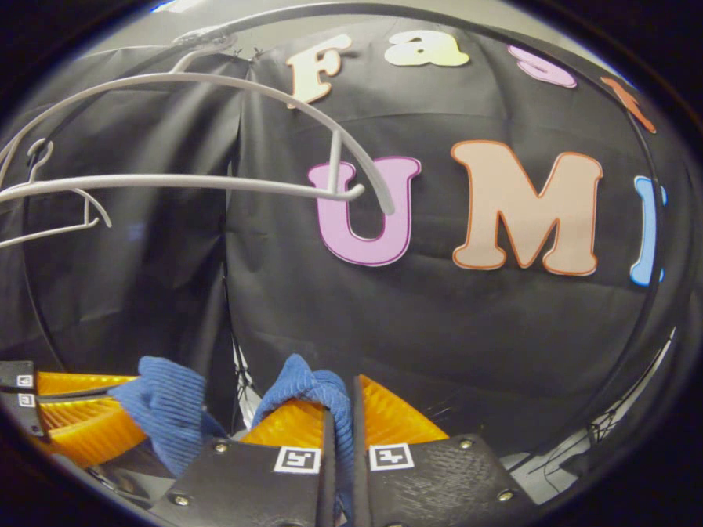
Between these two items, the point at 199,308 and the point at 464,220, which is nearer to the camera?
the point at 464,220

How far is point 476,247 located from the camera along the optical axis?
1.535ft

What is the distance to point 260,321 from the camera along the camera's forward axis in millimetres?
729

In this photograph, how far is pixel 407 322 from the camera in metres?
0.556

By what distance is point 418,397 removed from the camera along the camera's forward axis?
0.553m

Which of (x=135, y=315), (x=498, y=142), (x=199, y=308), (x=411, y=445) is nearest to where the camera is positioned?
(x=411, y=445)

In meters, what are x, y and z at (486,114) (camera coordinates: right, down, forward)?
(0.300, -0.376, 0.399)

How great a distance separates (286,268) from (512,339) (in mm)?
622

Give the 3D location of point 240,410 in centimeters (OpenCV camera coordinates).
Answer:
(-42.4, 64.3, 74.3)

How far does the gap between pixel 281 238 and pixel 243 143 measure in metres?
0.458

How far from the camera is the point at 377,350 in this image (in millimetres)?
588

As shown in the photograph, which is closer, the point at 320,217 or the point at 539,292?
the point at 539,292

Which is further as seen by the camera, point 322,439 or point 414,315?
point 414,315

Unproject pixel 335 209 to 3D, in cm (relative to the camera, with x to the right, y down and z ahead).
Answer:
(-3.9, -15.5, 61.6)

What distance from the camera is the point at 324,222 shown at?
634mm

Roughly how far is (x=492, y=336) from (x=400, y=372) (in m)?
0.248

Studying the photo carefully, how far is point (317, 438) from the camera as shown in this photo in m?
0.073

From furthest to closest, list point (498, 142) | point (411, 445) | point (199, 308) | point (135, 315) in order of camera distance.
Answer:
point (199, 308) > point (135, 315) > point (498, 142) > point (411, 445)

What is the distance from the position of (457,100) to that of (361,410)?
64.9cm

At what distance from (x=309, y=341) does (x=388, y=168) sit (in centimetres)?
54.7

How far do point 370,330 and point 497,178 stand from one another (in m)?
0.487

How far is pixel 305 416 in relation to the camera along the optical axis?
0.089 meters

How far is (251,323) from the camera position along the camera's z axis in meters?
0.739
